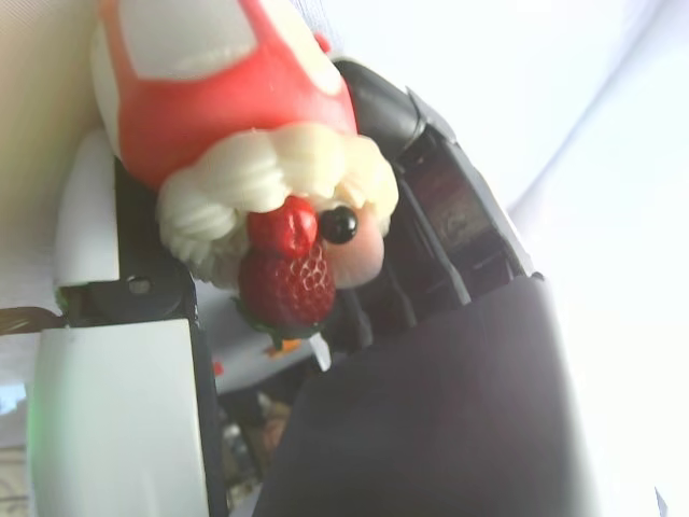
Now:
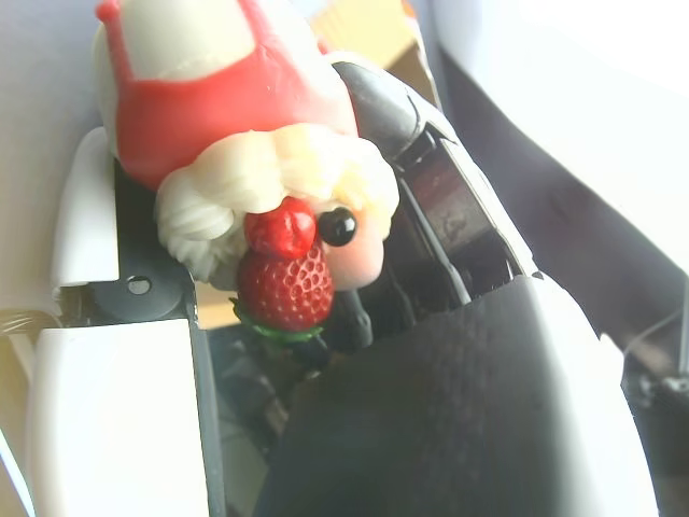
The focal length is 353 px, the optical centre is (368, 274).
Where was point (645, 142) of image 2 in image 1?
[666, 401]
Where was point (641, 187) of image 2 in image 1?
[647, 424]
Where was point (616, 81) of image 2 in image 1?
[663, 356]
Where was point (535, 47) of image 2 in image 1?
[601, 299]
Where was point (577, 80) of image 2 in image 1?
[628, 336]
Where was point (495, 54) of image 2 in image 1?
[558, 279]
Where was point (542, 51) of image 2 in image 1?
[606, 304]
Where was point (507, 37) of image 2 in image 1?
[577, 278]
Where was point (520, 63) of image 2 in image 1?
[579, 297]
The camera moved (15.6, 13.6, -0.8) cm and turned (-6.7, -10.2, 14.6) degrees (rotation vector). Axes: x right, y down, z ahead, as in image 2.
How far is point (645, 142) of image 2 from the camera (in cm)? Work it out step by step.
Same point in image 1: (666, 401)
Lens distortion: small
With the camera's turn undone = (666, 401) rotated by (6.7, 10.2, -14.6) degrees = (807, 276)
Disparity in x = 807 − 645 = 162 px
Pixels from centre = 807 − 368 = 439 px
Depth = (focal length × move right − pixels from centre × move ahead) ÷ disparity = (353 × 15.6 − 439 × (-0.8)) ÷ 162 = (5506.8 − (-351.2)) ÷ 162 = 5858 ÷ 162 = 36.2 cm
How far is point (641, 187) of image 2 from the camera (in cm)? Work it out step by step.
Same point in image 1: (647, 424)
Lens distortion: small
With the camera's turn undone = (647, 424) rotated by (6.7, 10.2, -14.6) degrees = (785, 307)
Disparity in x = 785 − 641 = 144 px
Pixels from centre = 785 − 368 = 417 px
Depth = (focal length × move right − pixels from centre × move ahead) ÷ disparity = (353 × 15.6 − 417 × (-0.8)) ÷ 144 = (5506.8 − (-333.6)) ÷ 144 = 5840.4 ÷ 144 = 40.6 cm
